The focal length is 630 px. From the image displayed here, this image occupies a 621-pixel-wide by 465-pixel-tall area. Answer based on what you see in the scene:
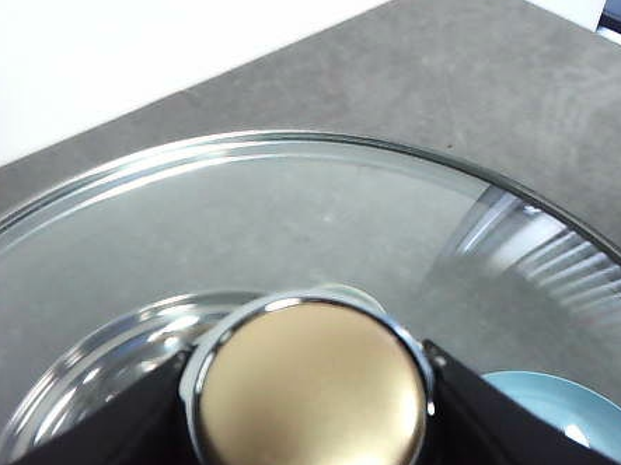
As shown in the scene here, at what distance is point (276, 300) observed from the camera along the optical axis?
4.35 inches

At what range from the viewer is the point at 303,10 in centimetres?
85.7

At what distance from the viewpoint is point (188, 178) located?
0.194 metres

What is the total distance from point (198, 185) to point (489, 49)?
0.777 metres

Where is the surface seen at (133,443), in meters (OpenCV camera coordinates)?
(-0.026, 0.031, 0.095)

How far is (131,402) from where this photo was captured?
0.337 ft

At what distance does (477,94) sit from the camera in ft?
2.639

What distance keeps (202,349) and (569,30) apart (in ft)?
3.129

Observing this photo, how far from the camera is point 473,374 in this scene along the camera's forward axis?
11.3cm

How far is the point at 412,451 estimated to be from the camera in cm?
9.6

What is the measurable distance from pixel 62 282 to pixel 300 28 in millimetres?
759

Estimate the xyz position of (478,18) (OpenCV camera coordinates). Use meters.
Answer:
(0.246, -0.314, 0.937)

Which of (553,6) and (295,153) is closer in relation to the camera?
(295,153)

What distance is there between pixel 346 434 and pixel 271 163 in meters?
0.118

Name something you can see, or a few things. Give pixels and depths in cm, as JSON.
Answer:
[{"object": "lid", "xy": [271, 264], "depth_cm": 20.4}]

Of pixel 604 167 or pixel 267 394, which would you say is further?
pixel 604 167

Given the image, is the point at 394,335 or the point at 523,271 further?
the point at 523,271

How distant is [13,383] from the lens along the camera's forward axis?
16.3 cm
